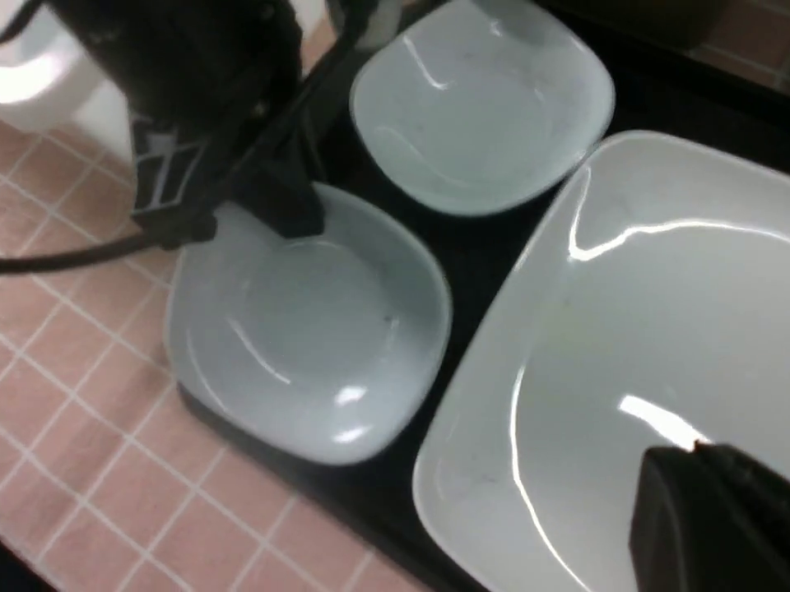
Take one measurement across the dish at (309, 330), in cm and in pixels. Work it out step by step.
Actual span ≈ 13.0 cm
Edges: (246, 430), (368, 204)
Span in the image = √((368 - 246)² + (430 - 204)²) = 257 px
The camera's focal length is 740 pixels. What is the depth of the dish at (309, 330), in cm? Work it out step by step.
Depth = focal length · actual span / span in the image = 740 · 13.0 / 257 = 37.4 cm
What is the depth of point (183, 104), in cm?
25.7
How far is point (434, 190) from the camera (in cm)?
41.0
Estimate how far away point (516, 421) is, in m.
0.36
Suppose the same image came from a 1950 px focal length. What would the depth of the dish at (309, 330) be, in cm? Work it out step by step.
Depth = focal length · actual span / span in the image = 1950 · 13.0 / 257 = 98.6 cm
